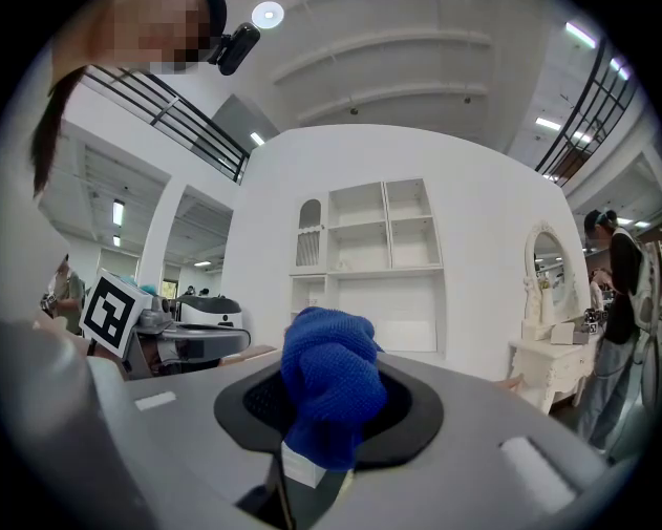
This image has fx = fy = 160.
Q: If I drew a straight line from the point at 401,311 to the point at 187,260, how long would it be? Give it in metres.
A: 6.41
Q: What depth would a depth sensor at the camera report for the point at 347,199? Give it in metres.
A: 1.21
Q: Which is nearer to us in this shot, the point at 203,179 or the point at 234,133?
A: point at 203,179
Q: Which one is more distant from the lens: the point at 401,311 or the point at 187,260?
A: point at 187,260
